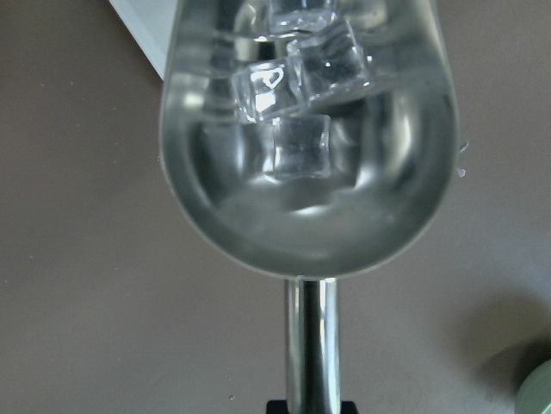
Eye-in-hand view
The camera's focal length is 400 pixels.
Input: The point at (121, 180) is how far from the camera? No need to be exact.
Output: 12 inches
Input: What distance is there between the point at (208, 369) and the point at (499, 377)? No need to be exact.
Output: 12 inches
Input: Find the depth of the point at (180, 344). No need to be exact.
Output: 14 inches
Input: Find which of the point at (499, 377) and the point at (315, 401) lies farther from the camera.
Output: The point at (499, 377)
Input: distance from the point at (121, 180) to the point at (315, 401)? No need to be exact.
Output: 10 inches
Input: How far from the camera would you say the point at (157, 335) is? No need to be exact.
Output: 14 inches
